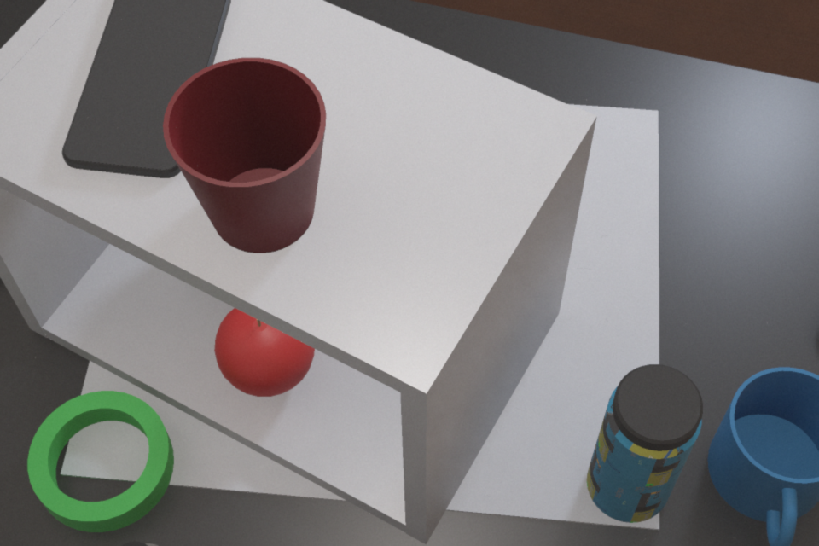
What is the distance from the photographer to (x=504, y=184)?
770 millimetres

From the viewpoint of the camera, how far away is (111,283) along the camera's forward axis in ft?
3.348

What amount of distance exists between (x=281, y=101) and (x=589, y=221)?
1.362ft

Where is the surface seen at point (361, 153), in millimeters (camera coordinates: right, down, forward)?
(-30, -75, 784)

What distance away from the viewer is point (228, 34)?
0.836m

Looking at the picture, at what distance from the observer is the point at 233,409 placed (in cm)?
96.1

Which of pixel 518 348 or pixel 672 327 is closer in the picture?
pixel 518 348

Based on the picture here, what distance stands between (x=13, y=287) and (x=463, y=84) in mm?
390

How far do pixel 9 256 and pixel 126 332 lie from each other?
0.400ft

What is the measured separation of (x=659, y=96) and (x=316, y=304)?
20.85 inches

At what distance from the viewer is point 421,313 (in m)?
0.724

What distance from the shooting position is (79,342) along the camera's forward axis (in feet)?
3.258

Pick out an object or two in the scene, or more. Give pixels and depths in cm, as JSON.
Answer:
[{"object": "mug", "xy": [775, 444], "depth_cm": 95.9}, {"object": "jar", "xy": [644, 442], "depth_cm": 80.6}]

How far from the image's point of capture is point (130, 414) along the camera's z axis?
953 mm

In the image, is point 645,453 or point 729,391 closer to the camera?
point 645,453

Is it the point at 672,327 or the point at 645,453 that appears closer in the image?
the point at 645,453

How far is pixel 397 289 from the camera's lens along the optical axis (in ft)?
2.404

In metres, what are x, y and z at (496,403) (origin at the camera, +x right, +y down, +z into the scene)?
(0.066, 0.098, 0.934)
